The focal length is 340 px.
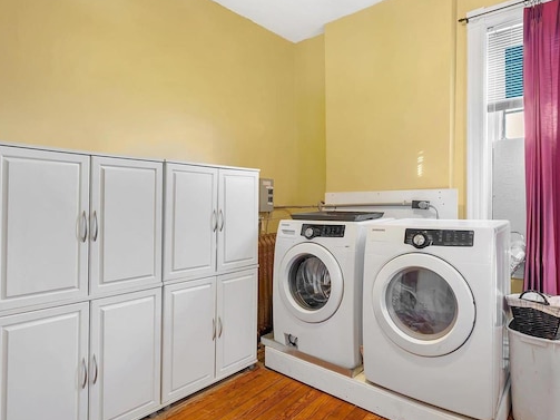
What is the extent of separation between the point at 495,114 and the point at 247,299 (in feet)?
7.18

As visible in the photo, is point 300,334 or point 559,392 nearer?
point 559,392

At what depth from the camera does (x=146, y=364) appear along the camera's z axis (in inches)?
71.8

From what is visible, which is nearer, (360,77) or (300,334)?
(300,334)

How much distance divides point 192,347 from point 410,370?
1210 millimetres

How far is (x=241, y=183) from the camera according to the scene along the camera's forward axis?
2.26 meters

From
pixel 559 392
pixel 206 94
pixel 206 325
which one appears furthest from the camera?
pixel 206 94

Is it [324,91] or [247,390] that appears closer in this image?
[247,390]

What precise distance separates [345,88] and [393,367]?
230 centimetres

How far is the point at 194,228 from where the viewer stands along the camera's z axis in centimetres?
203

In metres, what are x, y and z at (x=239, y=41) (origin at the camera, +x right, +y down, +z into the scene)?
(-0.35, -1.48, 3.00)

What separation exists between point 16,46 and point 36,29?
0.49ft

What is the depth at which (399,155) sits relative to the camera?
2714 mm

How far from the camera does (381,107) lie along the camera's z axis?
2.82 metres

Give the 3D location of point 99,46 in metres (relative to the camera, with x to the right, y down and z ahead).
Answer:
(-1.11, -1.02, 2.15)

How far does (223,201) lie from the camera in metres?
2.16

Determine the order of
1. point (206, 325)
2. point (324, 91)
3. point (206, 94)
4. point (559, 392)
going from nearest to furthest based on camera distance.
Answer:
point (559, 392), point (206, 325), point (206, 94), point (324, 91)

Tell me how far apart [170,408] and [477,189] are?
2420mm

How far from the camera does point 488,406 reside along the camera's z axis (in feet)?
4.94

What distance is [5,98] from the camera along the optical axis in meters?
1.81

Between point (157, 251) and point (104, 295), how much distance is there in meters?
0.33

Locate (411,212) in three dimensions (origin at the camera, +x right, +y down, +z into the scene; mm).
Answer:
(1030, 16, 2622)

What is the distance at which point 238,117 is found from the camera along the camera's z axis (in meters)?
2.99
